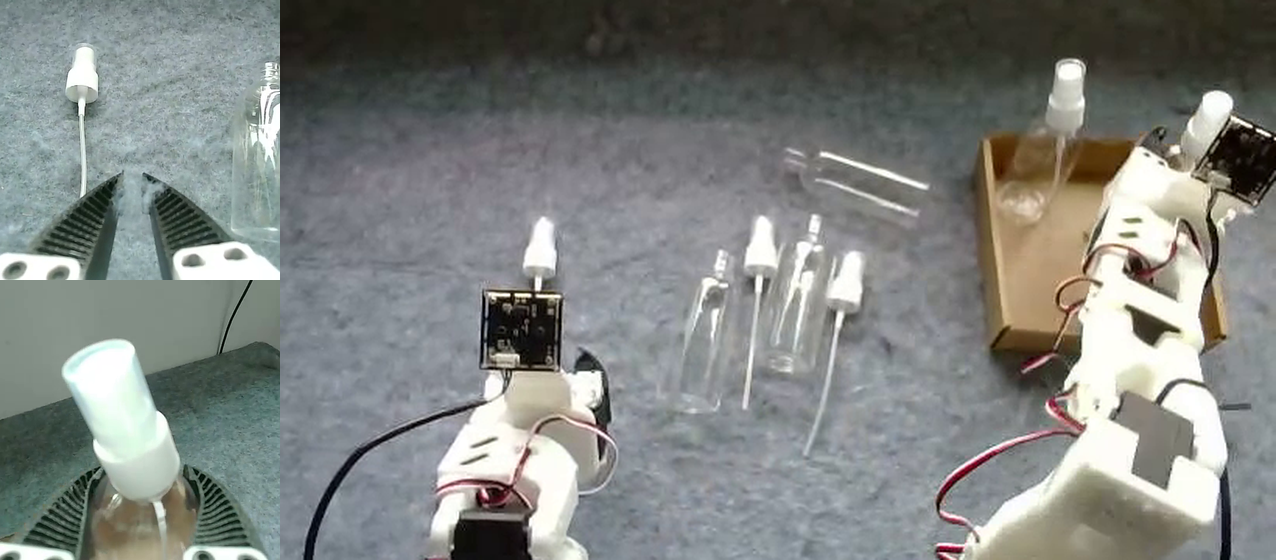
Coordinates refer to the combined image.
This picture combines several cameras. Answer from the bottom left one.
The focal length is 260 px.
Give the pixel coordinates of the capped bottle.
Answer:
(124,525)

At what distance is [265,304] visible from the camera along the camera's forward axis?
1.291 feet

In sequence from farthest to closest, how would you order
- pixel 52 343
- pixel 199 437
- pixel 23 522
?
pixel 52 343 > pixel 199 437 > pixel 23 522

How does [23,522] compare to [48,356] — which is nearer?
[23,522]

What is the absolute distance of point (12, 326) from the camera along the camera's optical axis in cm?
27.3

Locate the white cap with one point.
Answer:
(118,413)

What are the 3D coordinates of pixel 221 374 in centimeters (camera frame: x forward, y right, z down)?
(36.1, 11.2, -6.2)

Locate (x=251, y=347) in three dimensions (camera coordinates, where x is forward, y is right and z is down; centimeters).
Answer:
(41.5, 17.5, -11.4)

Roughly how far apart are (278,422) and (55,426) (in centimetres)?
24.3

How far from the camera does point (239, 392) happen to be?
12.76 inches

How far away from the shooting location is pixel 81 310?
29.3 centimetres

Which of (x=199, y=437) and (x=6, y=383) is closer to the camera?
(x=199, y=437)

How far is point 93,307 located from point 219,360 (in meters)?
0.20

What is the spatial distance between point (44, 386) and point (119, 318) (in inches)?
4.84

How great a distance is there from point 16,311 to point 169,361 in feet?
0.67

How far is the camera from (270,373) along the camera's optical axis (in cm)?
35.2

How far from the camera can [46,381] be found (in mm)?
320

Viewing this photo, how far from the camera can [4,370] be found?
0.964ft

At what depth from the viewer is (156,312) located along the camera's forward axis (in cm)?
33.1
